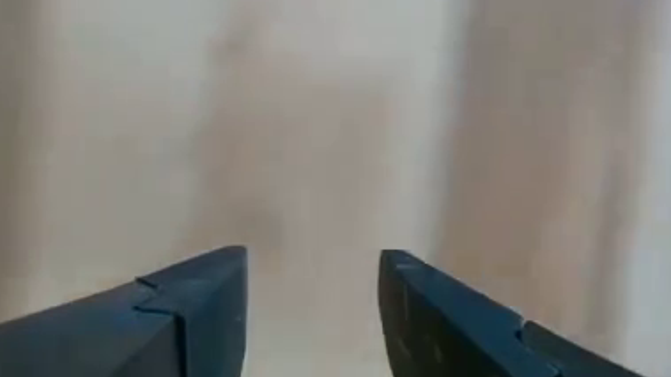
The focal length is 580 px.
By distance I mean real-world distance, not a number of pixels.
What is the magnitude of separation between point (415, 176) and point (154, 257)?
0.058 metres

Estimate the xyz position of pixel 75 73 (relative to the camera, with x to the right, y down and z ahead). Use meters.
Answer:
(-0.055, -0.025, 0.114)

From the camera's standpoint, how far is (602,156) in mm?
122

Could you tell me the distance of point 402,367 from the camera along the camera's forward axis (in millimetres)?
94

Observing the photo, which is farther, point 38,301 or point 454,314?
point 38,301

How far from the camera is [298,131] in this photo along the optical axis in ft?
0.390

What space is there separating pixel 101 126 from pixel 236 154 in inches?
1.17

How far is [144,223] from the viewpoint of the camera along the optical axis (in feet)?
0.389

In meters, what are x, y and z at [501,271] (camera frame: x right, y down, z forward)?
(0.034, 0.017, 0.123)

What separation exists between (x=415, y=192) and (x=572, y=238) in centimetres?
3.3

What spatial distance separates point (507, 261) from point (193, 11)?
83 millimetres

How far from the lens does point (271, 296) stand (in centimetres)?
12.3

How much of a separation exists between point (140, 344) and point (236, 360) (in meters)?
0.038

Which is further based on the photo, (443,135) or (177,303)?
(443,135)

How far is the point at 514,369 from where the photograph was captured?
0.064m

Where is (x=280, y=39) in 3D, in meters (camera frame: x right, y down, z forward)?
(-0.012, -0.031, 0.116)

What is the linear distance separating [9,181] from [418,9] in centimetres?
9.4

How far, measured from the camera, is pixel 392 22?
4.62 inches

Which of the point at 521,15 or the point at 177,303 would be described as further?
the point at 521,15

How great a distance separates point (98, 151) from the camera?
0.117 metres

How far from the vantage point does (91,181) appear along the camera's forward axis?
117 mm
